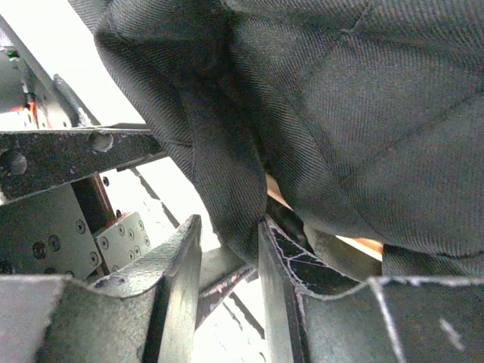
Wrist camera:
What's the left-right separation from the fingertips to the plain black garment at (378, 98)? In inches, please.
Estimate: 2.1 in to the right.
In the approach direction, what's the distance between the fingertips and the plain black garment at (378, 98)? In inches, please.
Still 0.5 in.
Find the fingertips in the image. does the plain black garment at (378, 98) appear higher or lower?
The plain black garment at (378, 98) is higher in the image.
